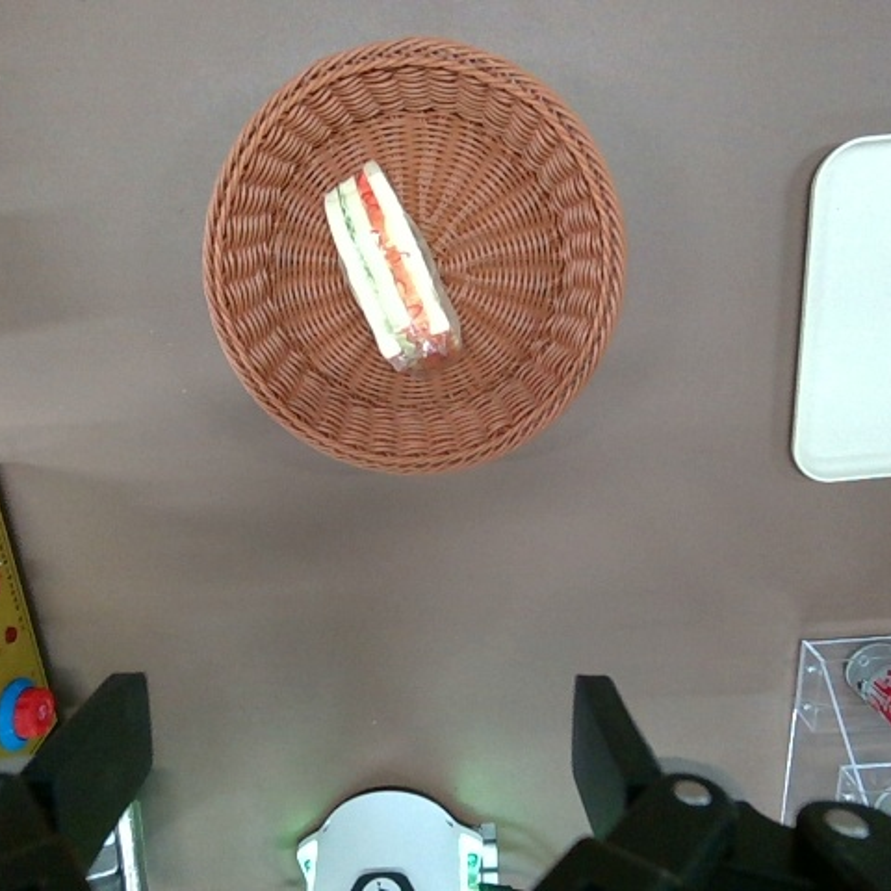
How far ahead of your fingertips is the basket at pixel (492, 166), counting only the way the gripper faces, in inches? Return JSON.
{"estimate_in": 15.3}
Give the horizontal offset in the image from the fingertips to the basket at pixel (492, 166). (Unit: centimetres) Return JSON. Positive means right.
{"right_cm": 6.6}
